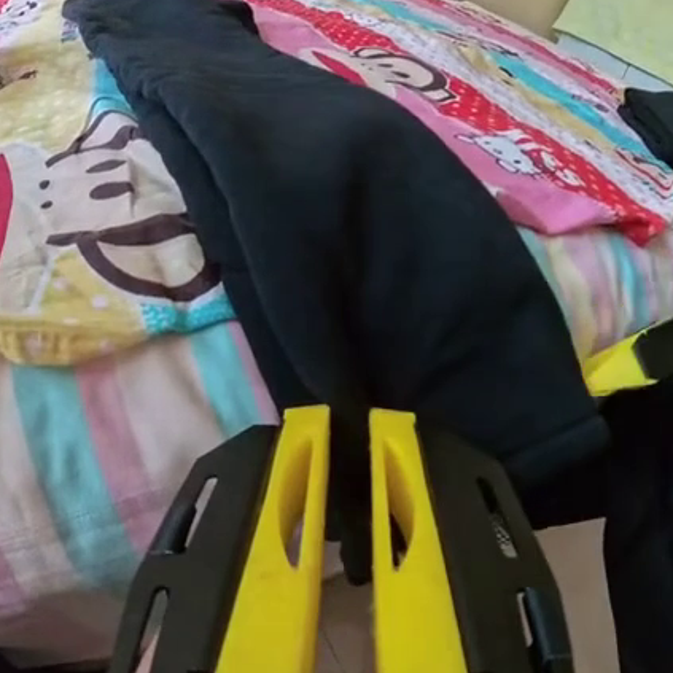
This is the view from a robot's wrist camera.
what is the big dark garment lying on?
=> it's lying on the bed, on top of the colorful bedding.
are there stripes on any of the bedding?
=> yes, some of the bedding has pastel stripes.
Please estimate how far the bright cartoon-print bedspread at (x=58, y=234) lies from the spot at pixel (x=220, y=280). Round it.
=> approx. 9 centimetres
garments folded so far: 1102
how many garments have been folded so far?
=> 1102 garments have been folded so far.
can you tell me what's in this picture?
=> a black and yellow gripper is in front of a bed with colorful cartoon-print bedding and a dark piece of clothing laid across it.
